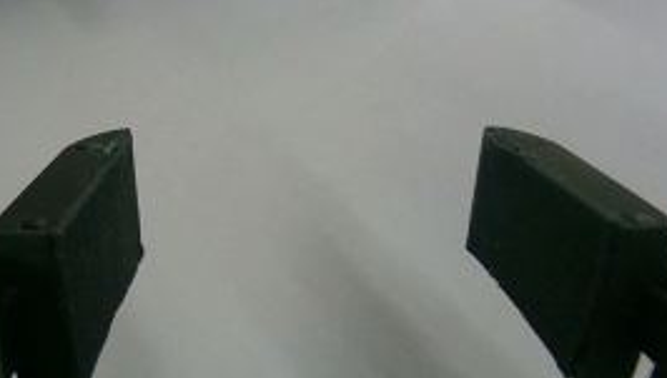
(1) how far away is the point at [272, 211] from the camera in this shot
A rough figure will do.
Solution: 0.17m.
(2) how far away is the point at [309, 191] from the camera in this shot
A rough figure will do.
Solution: 0.17m.
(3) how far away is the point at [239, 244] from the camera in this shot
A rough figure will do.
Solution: 0.17m.
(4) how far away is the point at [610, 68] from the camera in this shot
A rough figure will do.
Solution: 0.19m.
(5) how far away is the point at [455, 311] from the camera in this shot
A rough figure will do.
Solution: 0.15m.
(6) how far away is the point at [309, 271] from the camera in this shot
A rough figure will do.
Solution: 0.16m.
